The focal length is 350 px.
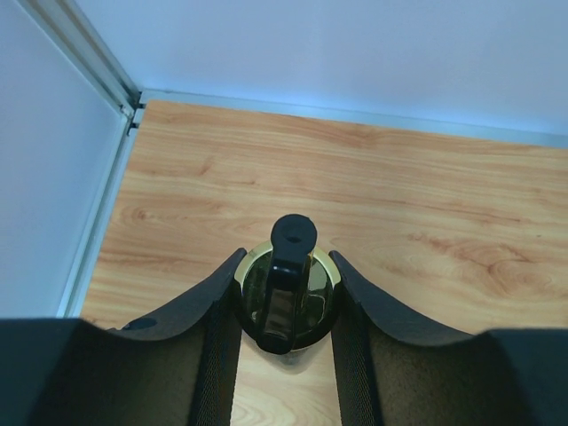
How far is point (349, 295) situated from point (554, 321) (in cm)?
35.8

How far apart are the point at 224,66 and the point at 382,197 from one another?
235 mm

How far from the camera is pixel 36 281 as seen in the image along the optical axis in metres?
0.370

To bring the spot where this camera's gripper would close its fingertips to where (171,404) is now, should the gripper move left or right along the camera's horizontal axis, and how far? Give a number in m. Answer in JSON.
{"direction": "left", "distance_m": 0.019}

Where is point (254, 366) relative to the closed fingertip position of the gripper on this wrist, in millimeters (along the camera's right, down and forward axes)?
(-34, 130, 194)

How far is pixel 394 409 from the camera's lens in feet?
0.206

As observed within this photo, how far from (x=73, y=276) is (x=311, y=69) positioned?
0.365 m

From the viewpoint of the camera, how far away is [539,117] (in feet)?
1.295

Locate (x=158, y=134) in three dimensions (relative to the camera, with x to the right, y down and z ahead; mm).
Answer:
(-162, -100, 425)

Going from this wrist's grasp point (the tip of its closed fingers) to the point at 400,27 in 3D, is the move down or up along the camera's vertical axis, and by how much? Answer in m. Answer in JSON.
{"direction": "up", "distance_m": 0.190}

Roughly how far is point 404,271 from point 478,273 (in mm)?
77

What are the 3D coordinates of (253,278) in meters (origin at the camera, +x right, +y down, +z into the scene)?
(-0.012, 0.021, 0.115)

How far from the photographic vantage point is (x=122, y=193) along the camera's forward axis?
0.405 m

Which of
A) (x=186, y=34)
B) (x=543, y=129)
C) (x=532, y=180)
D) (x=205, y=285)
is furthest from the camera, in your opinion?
(x=543, y=129)

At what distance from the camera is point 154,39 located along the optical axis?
0.373m

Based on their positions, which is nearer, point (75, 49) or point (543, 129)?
point (75, 49)

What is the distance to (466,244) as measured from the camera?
36.9 cm

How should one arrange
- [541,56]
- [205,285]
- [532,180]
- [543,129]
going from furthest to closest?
[543,129] > [532,180] > [541,56] > [205,285]

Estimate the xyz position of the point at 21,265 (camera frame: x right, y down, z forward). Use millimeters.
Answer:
(-273, 51, 348)

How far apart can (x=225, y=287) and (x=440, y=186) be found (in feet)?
1.140

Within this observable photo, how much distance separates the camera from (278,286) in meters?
0.100

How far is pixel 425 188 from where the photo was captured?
0.389 meters

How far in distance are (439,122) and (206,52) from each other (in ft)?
0.949

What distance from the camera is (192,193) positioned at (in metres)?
0.400

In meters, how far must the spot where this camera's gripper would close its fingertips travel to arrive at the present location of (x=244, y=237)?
0.238

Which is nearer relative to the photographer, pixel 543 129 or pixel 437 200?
pixel 437 200

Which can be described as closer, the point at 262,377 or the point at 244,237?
the point at 262,377
